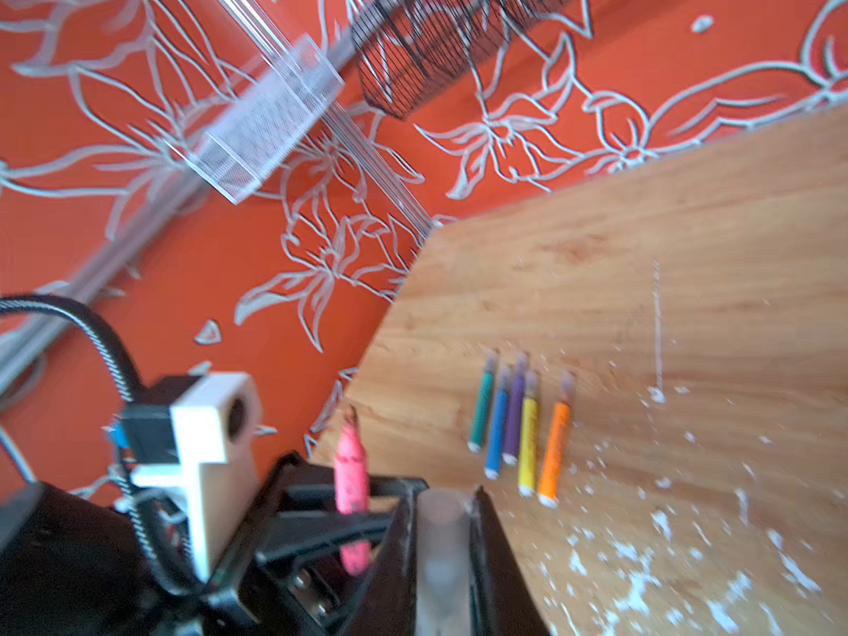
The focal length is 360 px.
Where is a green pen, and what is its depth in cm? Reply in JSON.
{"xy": [475, 440], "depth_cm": 44.0}
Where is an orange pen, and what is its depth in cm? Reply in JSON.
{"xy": [560, 416], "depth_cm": 38.9}
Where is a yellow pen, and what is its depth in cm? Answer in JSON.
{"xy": [528, 425], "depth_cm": 40.7}
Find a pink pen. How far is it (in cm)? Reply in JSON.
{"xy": [352, 458], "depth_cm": 16.9}
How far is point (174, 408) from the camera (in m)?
0.15
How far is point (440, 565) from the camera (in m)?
0.07
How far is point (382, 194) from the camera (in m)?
0.87
